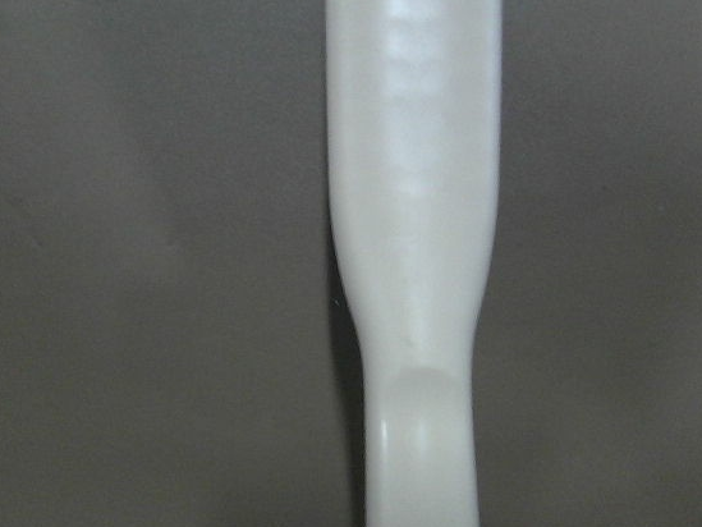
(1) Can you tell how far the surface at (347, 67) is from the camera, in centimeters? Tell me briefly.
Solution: From the lens, the surface at (347, 67) is about 17.2 centimeters away.
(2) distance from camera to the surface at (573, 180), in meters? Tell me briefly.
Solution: Looking through the camera, the surface at (573, 180) is about 0.198 meters away.
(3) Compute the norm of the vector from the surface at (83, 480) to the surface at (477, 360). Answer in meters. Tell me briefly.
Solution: Measured in 3D, the distance from the surface at (83, 480) to the surface at (477, 360) is 0.147 meters.
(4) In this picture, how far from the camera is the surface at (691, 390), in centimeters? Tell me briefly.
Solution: The range from the camera to the surface at (691, 390) is 20.7 centimeters.
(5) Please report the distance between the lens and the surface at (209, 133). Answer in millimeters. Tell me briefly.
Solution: The surface at (209, 133) has a depth from the camera of 197 millimeters.
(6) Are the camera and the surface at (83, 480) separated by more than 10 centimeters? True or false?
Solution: True.
